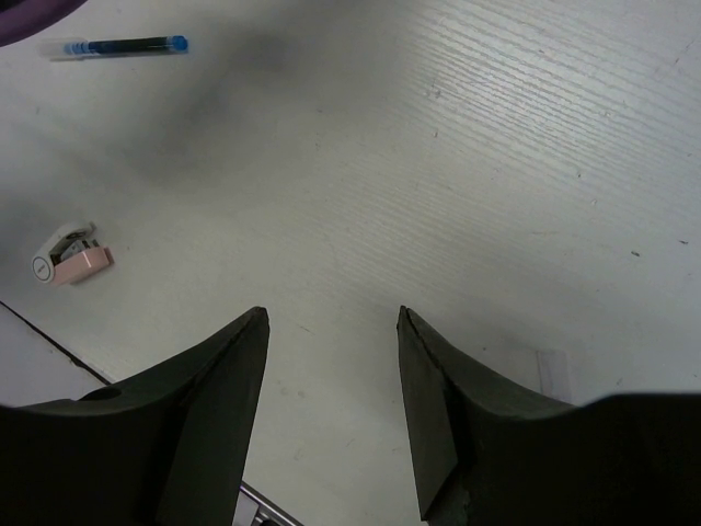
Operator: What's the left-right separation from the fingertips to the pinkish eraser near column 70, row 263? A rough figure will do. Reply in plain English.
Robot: Looks like 0.23 m left.
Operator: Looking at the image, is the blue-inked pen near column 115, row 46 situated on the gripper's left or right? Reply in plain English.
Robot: Pretty sure it's left.
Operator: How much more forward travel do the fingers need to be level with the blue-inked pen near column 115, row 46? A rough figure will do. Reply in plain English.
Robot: About 0.25 m, forward only.
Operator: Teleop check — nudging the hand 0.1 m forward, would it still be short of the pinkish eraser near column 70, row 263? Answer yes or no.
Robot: Yes.
